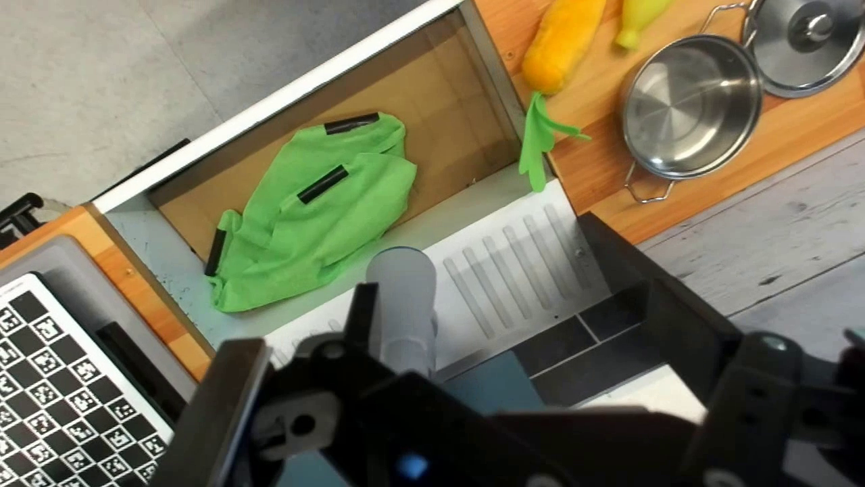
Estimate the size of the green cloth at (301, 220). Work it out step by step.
True span: about 23.5 cm
Edge pixels: (215, 307), (401, 121)
Span in the image = sqrt((401 - 215)^2 + (307 - 121)^2) = 263 px
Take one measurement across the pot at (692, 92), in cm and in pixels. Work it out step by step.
True span: about 9.2 cm
Edge pixels: (655, 53), (732, 157)
Span in the image = sqrt((732 - 655)^2 + (157 - 53)^2) = 129 px
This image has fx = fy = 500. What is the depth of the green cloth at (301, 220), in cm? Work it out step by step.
Distance = focal length * true span / span in the image = 500 * 23.5 / 263 = 44.7 cm
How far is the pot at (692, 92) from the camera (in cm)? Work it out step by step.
Distance = focal length * true span / span in the image = 500 * 9.2 / 129 = 35.7 cm
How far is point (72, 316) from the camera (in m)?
0.341
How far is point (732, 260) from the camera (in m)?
0.333
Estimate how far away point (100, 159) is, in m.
0.890
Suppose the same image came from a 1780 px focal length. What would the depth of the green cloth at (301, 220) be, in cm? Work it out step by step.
Distance = focal length * true span / span in the image = 1780 * 23.5 / 263 = 159.0 cm
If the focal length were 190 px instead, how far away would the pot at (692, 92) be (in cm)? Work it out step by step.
Distance = focal length * true span / span in the image = 190 * 9.2 / 129 = 13.6 cm
